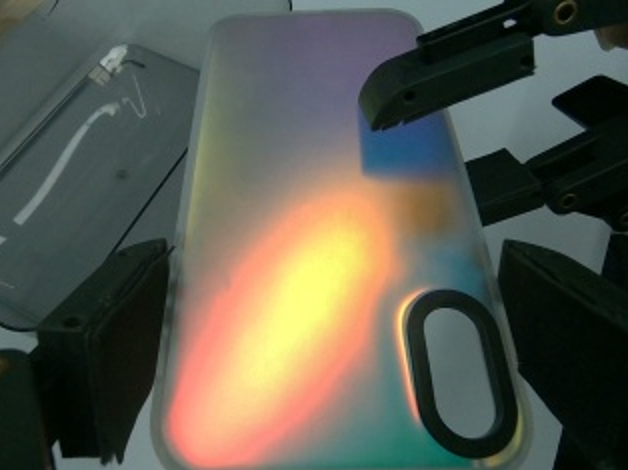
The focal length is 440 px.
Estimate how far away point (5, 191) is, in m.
0.306
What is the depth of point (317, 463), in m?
0.073
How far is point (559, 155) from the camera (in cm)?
13.1
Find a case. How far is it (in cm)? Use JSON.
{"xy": [337, 365], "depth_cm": 7.8}
